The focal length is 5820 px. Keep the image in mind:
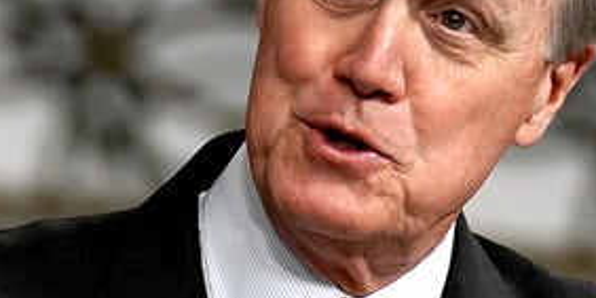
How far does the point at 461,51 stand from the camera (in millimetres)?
6361

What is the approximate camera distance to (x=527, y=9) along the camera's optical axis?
254 inches

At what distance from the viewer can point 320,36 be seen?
248 inches

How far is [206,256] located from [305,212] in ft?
1.31

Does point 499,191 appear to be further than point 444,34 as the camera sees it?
Yes

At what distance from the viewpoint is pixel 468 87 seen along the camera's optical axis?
6.38m

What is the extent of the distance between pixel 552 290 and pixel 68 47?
14.5 ft

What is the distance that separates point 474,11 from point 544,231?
5397 mm

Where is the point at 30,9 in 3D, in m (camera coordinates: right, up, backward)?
(-0.52, 0.27, -11.40)

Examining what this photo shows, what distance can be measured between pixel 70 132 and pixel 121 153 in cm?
12

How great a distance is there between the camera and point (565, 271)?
11.7 m

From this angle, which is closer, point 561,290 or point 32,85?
point 561,290

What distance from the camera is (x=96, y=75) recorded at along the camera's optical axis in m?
11.5

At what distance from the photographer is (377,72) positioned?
6.17 m

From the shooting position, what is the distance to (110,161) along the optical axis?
1143cm

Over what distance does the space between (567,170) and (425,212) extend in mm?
5449

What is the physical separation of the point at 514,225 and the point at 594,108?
34 cm

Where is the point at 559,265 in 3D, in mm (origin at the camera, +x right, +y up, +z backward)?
(524, -233, -11685)

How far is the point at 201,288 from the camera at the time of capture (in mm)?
6476

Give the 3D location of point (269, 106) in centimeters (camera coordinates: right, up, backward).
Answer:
(-3, 5, -631)

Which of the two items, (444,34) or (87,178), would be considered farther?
(87,178)
